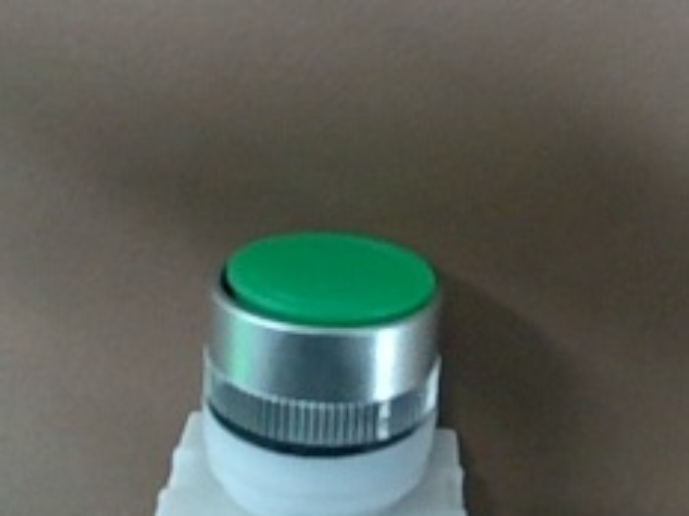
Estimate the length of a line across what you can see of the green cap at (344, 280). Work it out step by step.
True size ≈ 2.3 cm
Opposite edges: (228, 280), (436, 280)
Size in the image = 436 − 228 = 208 px
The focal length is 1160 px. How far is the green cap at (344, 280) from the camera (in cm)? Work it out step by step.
Distance = focal length × true size / size in the image = 1160 × 2.3 / 208 = 12.8 cm
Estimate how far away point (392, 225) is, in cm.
14.9
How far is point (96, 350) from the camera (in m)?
0.156
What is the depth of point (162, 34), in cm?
14.1
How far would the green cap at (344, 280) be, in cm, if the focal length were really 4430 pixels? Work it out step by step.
Distance = focal length × true size / size in the image = 4430 × 2.3 / 208 = 49.0 cm
